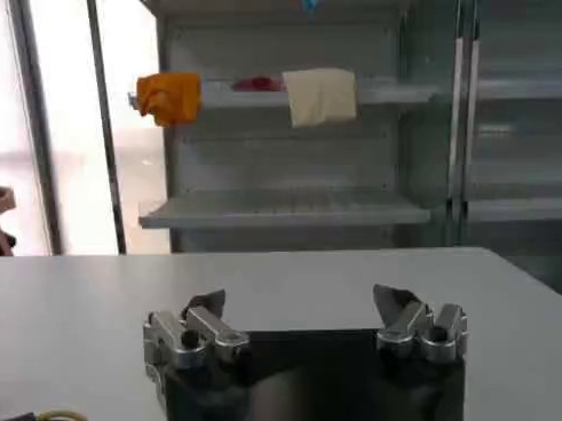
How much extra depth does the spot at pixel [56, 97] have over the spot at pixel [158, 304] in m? 1.30 metres
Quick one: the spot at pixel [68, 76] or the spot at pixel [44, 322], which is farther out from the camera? the spot at pixel [68, 76]
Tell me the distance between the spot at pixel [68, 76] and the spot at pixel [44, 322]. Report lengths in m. 1.64 metres
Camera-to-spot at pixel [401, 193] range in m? 1.39 metres
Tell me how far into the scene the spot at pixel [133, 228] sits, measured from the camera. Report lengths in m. 1.82 metres
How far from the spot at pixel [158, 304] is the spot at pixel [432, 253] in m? 0.42 metres
